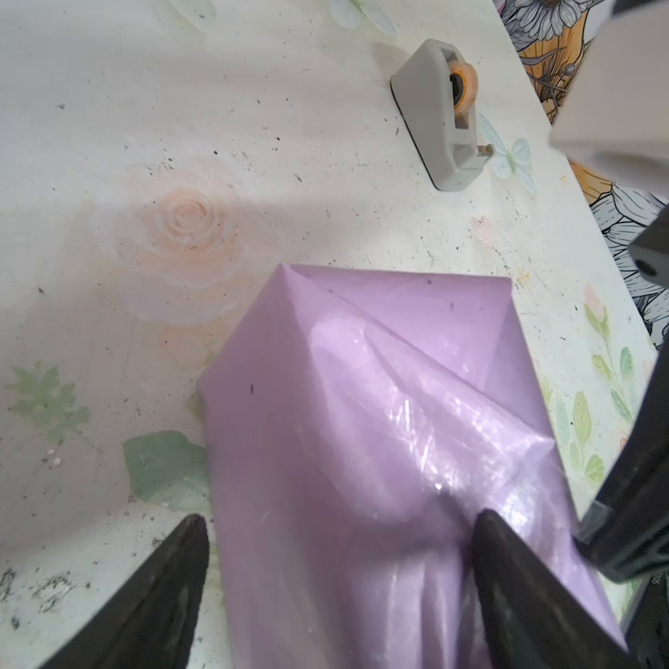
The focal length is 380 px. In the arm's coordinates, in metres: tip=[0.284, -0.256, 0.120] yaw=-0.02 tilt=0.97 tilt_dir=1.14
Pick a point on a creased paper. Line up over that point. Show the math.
Creased paper: pixel (371, 406)
Where the gripper would land: (338, 539)
Offset right in the image ≈ -0.002 m
Offset up in the image ≈ 0.028 m
Image right, in the arm's axes = (cos(yaw), sin(yaw)) = (cos(-0.02), sin(-0.02)) = (1.000, -0.020)
Image up, in the arm's axes = (-sin(yaw), cos(yaw)) = (0.020, 1.000)
Move = offset right × image right + offset up × image up = -0.002 × (1.000, -0.020) + 0.028 × (0.020, 1.000) = (-0.001, 0.028) m
Target = tip + move = (0.284, -0.256) + (-0.001, 0.028) = (0.283, -0.228) m
Length of the move = √((-0.001)² + 0.028²) = 0.028 m
Lined up to begin with (within 0.02 m)? 0.028 ≥ 0.02, so no
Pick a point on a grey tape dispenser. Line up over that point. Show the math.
Grey tape dispenser: pixel (443, 115)
Where the gripper would land: (338, 539)
Offset right in the image ≈ 0.151 m
Offset up in the image ≈ 0.297 m
Image right, in the arm's axes = (cos(yaw), sin(yaw)) = (cos(-0.02), sin(-0.02)) = (1.000, -0.020)
Image up, in the arm's axes = (-sin(yaw), cos(yaw)) = (0.020, 1.000)
Move = offset right × image right + offset up × image up = 0.151 × (1.000, -0.020) + 0.297 × (0.020, 1.000) = (0.157, 0.294) m
Target = tip + move = (0.284, -0.256) + (0.157, 0.294) = (0.441, 0.038) m
Length of the move = √(0.157² + 0.294²) = 0.333 m
Lined up to begin with (within 0.02 m)? 0.333 ≥ 0.02, so no
